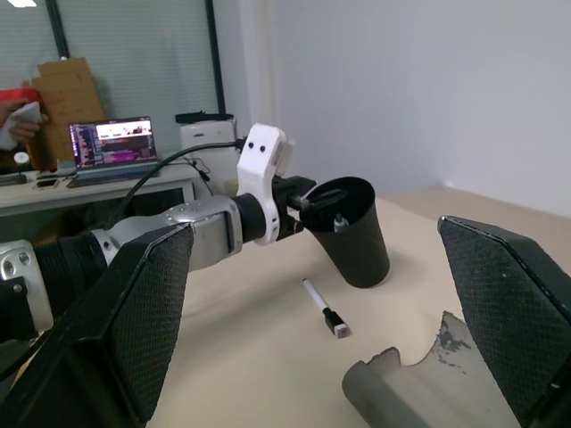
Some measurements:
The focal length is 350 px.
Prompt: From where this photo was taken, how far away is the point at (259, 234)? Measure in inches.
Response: Approximately 13.8 in.

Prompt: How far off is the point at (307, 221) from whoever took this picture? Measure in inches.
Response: The depth is 14.7 in.

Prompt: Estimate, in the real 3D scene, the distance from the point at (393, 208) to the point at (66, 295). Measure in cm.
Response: They're about 57.9 cm apart.

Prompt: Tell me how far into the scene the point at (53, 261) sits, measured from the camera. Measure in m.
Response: The depth is 0.247 m.

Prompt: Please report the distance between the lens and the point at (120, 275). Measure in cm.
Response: Estimated at 6.7 cm.

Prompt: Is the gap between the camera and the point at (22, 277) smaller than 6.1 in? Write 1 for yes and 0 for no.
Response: 0

